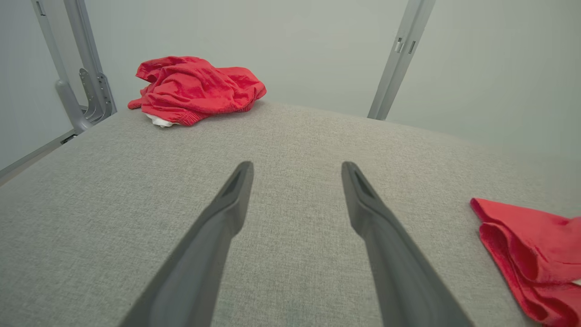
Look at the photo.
pixel (401,47) or pixel (488,163) nearer to camera
Answer in a sentence.
Pixel (488,163) is the nearer one.
Guess how far pixel (208,71) is from the lens. Answer in a sentence.
The camera is 371 mm from pixel (208,71).
ok so pixel (63,126) and pixel (138,194), which one is further away from the camera in this shot
Answer in a sentence.
My answer is pixel (63,126).
How far does pixel (465,93) lie from the point of view of this shot? Tell me briefly.
Maybe 701 mm.
